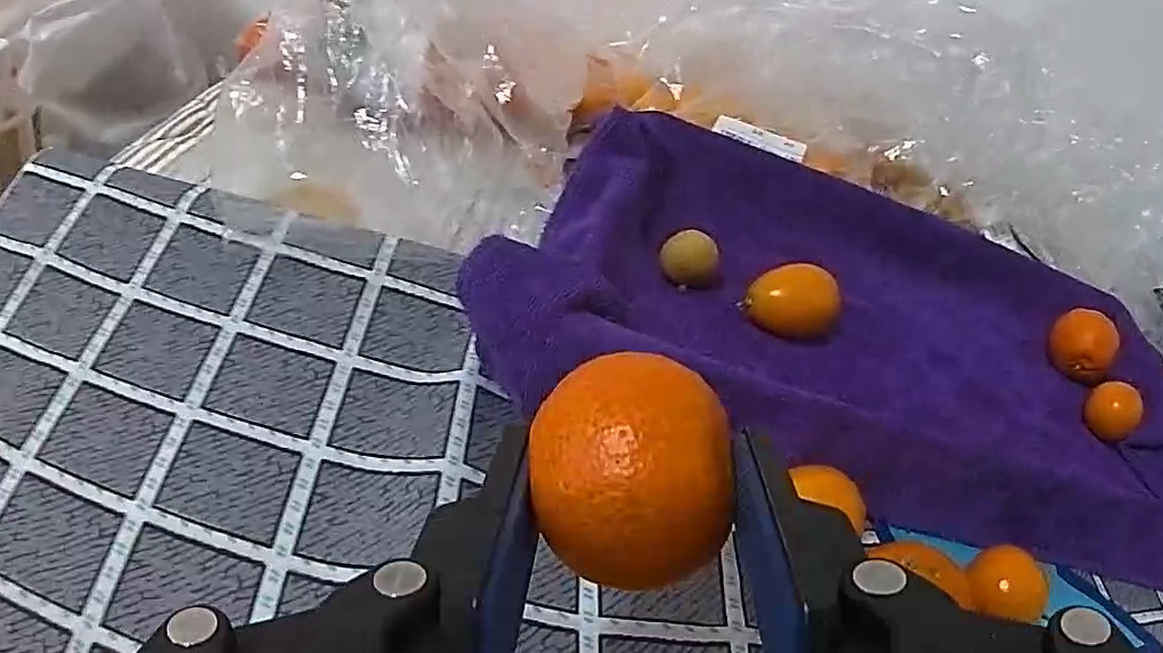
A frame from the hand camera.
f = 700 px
Is the large round orange seen at 632,481's width bigger than 20 millimeters? True or false?
=> true
Determine the distance from the purple towel seen at 935,399 to the large round orange seen at 632,481. (Unit: millimeters)
=> 235 millimeters
